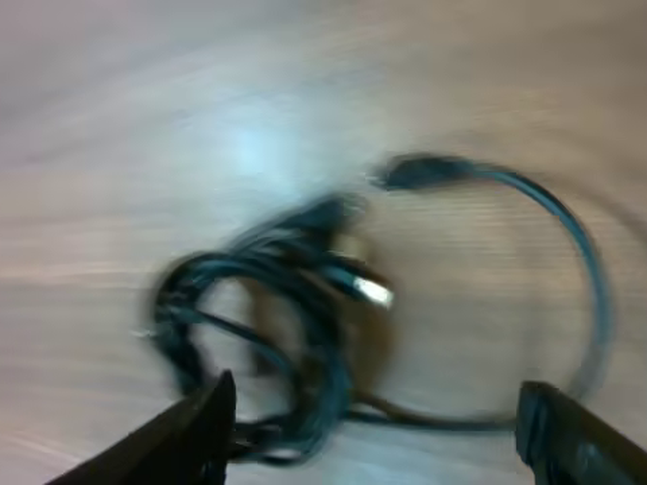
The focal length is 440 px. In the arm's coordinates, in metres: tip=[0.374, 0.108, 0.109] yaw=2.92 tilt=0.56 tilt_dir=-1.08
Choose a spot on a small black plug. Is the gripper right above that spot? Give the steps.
Small black plug: at (418, 170)
Where the gripper would land: (478, 313)
Offset right in the image ≈ -0.030 m
Offset up in the image ≈ 0.068 m
Image right, in the arm's axes = (cos(yaw), sin(yaw)) = (cos(2.92), sin(2.92)) = (-0.976, 0.220)
Image up, in the arm's axes = (-sin(yaw), cos(yaw)) = (-0.220, -0.976)
Move = offset right × image right + offset up × image up = -0.030 × (-0.976, 0.220) + 0.068 × (-0.220, -0.976) = (0.014, -0.073) m
Goal = tip + move = (0.374, 0.108) + (0.014, -0.073) = (0.388, 0.035) m
Length of the move = √(0.014² + (-0.073)²) = 0.074 m
Lined up (within 0.02 m)? 0.074 ≥ 0.02, so no
